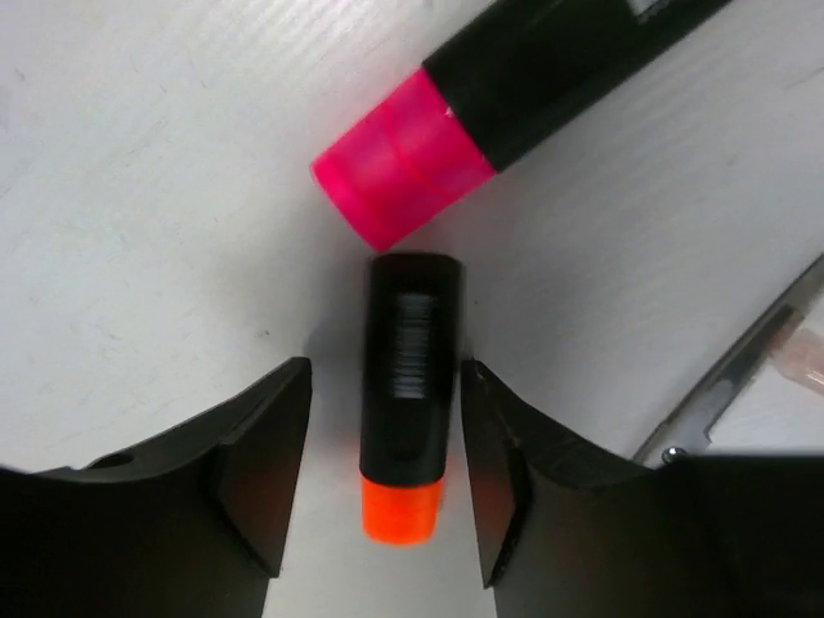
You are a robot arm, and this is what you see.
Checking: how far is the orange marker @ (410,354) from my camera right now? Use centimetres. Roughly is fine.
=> 13cm
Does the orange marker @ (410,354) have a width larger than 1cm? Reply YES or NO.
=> YES
